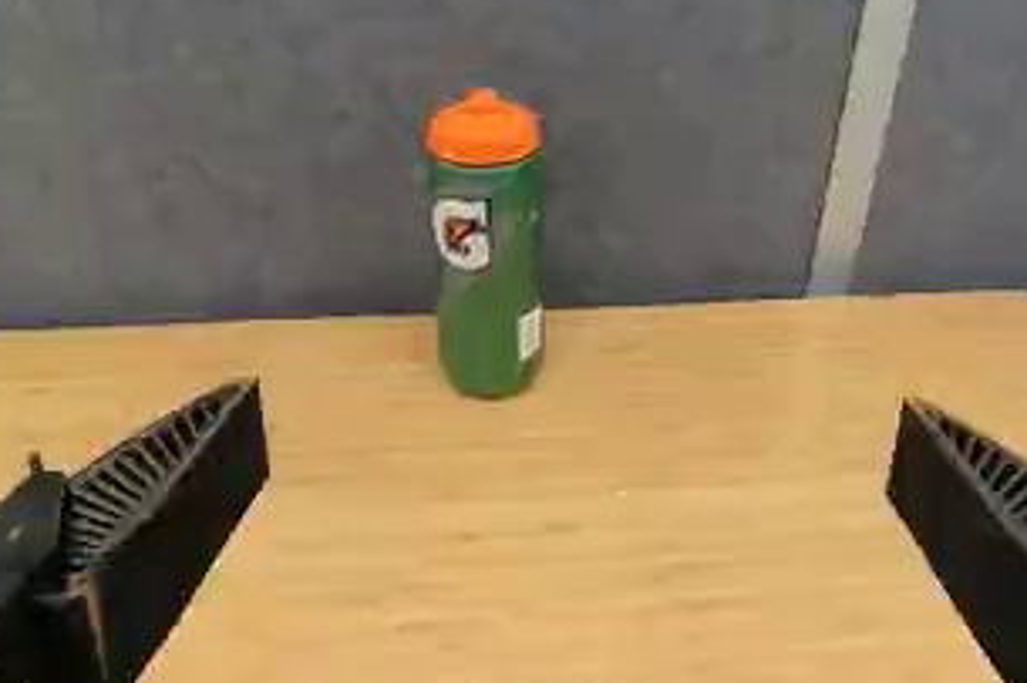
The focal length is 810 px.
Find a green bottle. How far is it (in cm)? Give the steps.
Position in the image: (483, 142)
Endpoints: (436, 242), (537, 242)
Apparent span = 537 - 436 = 101 px
Actual span ≈ 6.4 cm
Distance from the camera = focal length · actual span / apparent span = 810 · 6.4 / 101 = 51.3 cm
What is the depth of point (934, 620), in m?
0.440
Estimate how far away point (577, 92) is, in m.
0.614
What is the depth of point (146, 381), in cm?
58.4
